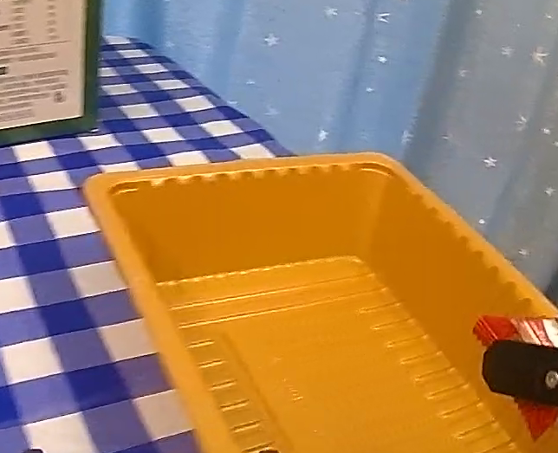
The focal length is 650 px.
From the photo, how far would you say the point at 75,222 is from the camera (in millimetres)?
407

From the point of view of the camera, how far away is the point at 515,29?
36.50 inches

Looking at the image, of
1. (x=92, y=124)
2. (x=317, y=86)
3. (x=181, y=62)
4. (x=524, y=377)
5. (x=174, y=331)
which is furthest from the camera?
(x=317, y=86)

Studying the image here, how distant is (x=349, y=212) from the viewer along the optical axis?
0.431m

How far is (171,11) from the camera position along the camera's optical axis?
32.14 inches

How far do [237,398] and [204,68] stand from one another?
0.644m

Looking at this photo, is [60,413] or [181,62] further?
[181,62]

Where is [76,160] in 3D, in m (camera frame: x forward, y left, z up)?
(0.477, 0.153, 0.053)

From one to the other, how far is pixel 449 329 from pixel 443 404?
0.157 feet

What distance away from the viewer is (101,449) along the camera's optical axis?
27.3cm

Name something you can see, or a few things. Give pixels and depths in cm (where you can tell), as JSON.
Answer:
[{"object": "yellow tray", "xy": [345, 175], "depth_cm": 42.2}, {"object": "packet", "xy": [531, 329]}, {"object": "green box", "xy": [20, 16], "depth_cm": 43.3}]

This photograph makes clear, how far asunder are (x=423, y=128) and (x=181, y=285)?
77.3 cm

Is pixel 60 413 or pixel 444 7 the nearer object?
pixel 60 413

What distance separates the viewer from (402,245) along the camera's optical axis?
41.3 cm

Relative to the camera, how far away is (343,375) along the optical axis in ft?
1.142

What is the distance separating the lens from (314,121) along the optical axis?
96.7 cm

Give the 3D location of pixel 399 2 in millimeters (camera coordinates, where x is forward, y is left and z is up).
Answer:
(919, -188, 335)

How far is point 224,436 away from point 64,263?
19.9cm
